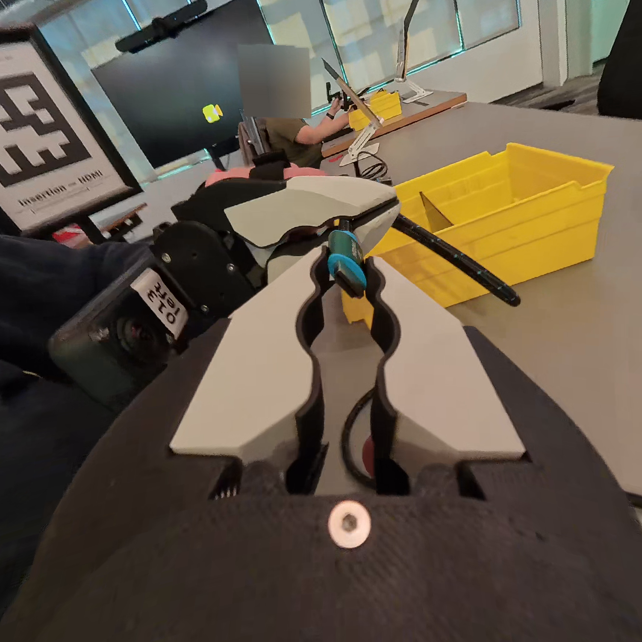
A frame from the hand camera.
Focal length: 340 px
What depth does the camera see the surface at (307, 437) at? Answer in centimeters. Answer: 7.6
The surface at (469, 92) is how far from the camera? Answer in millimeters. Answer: 4130
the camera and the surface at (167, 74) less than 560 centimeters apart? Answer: Yep
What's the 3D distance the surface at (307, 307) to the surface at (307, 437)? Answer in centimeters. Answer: 3.8
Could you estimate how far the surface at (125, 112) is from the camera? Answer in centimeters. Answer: 324.8
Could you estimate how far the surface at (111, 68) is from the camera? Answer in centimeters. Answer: 306.3
